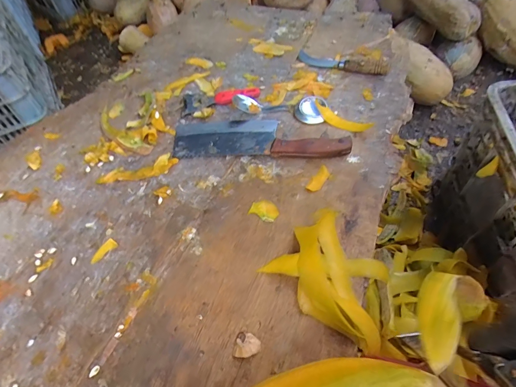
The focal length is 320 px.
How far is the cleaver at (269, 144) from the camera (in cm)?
53.2
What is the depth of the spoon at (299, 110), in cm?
56.2
